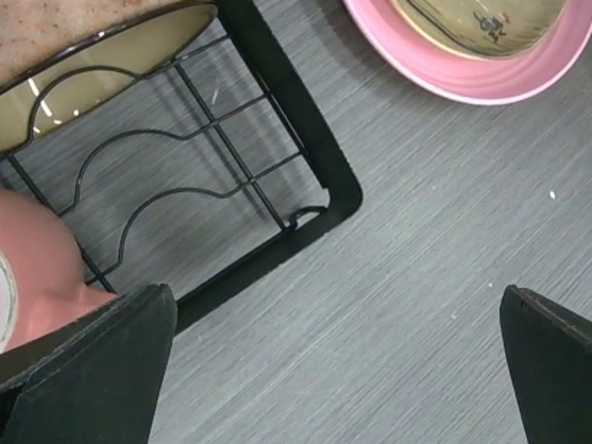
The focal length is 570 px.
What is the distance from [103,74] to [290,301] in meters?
0.16

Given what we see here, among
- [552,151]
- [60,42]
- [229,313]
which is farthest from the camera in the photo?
[552,151]

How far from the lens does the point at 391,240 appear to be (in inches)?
13.92

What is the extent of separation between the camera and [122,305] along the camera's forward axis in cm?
12.6

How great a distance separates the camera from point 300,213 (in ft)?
1.09

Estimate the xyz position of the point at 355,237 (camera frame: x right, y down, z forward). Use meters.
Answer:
(0.037, 0.010, 0.347)

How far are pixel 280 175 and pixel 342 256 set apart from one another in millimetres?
62

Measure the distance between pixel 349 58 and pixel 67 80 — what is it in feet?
0.52

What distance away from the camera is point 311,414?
0.34m

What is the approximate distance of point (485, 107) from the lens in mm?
372

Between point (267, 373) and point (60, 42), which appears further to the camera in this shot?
point (267, 373)

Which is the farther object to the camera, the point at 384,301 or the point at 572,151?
the point at 572,151

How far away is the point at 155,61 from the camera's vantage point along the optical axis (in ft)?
0.93

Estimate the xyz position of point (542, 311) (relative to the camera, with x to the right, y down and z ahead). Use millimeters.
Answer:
(53, 19, 117)

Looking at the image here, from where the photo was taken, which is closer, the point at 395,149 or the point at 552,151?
the point at 395,149

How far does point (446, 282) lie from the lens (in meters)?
0.36

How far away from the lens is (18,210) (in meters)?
0.21

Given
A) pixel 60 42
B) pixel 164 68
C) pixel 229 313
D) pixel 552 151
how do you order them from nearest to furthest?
pixel 60 42, pixel 164 68, pixel 229 313, pixel 552 151

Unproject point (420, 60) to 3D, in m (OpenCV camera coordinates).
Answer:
(0.074, -0.097, 0.334)

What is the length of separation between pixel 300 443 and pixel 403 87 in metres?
0.23

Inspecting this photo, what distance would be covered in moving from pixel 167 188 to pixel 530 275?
0.816ft

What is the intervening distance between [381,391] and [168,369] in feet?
0.43

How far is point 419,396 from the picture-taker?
0.36m
